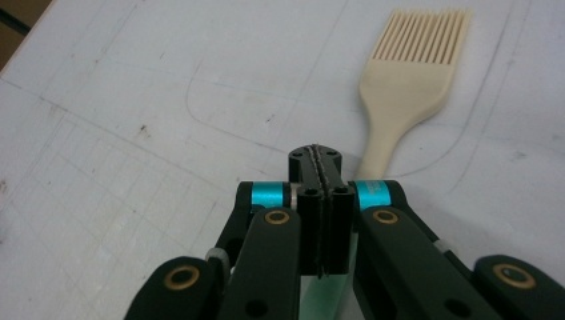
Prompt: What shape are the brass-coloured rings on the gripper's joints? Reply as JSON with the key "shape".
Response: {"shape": "round"}

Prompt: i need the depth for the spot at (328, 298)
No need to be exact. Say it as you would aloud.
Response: Eight centimetres

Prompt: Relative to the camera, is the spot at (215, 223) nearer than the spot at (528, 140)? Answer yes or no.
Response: No

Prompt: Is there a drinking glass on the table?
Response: No, there is no drinking glass on the table.

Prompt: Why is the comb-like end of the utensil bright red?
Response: It isn't red; it's cream.

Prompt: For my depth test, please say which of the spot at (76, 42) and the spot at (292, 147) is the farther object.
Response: The spot at (76, 42)

